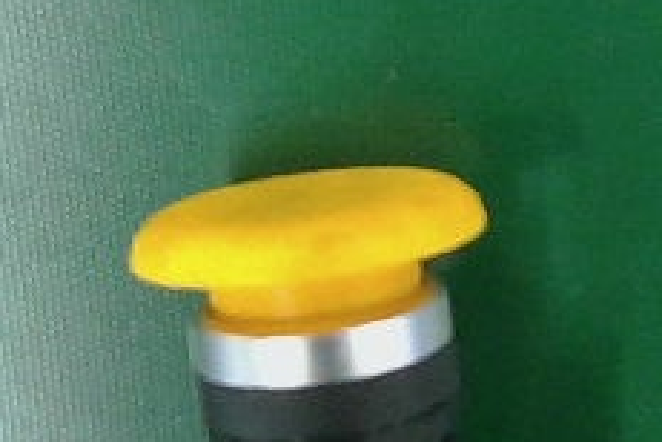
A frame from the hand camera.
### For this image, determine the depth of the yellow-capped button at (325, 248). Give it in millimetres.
~144 mm.

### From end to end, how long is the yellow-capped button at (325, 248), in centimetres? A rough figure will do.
~4 cm.

